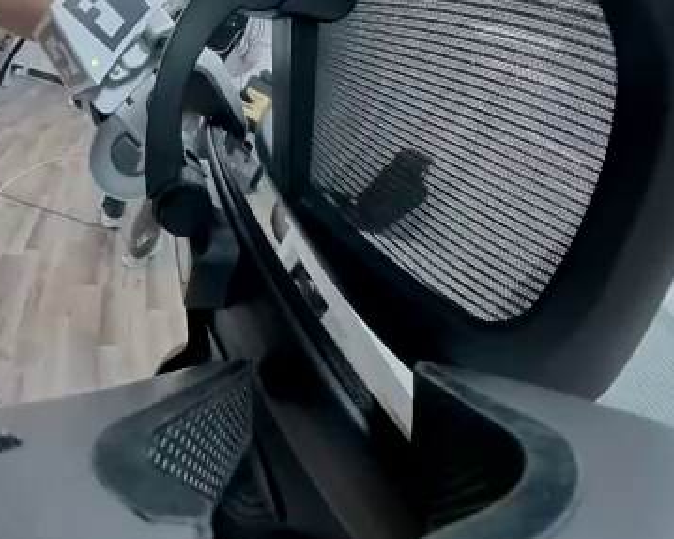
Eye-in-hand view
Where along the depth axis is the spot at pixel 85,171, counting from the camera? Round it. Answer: 129 cm from the camera.
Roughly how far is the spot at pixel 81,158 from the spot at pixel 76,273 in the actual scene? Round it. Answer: 99 cm or so.
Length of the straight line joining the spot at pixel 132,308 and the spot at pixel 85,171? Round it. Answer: approx 104 cm
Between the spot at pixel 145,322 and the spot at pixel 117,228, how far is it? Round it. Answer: About 57 cm.
